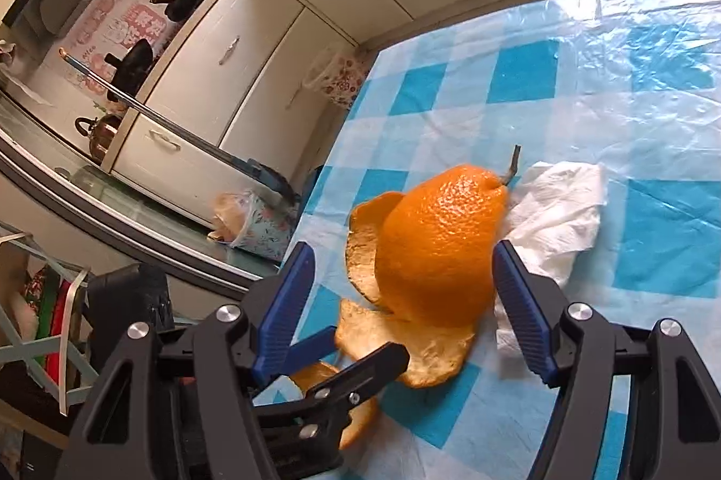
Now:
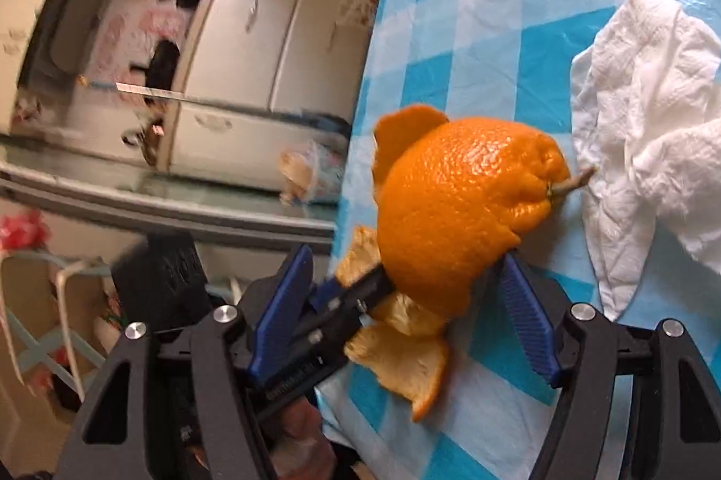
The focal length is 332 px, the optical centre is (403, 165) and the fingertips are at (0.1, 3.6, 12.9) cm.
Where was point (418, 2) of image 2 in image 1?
[390, 117]
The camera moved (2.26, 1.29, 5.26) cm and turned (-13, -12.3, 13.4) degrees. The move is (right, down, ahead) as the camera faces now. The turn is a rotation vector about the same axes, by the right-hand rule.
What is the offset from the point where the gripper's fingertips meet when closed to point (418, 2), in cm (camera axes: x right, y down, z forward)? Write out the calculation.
In image 1: (390, 117)
Lens distortion: too large to triangulate
Estimated depth ≈ 26.0 cm
Right of the camera ≈ 1.3 cm
Down from the camera ≈ -14.0 cm
From the fingertips = (right, down, depth) - fingertips = (1.3, -14.0, 26.0) - (0.1, 3.6, 12.9) = (1.2, -17.6, 13.1) cm
Would the fingertips close on that exact spot? no
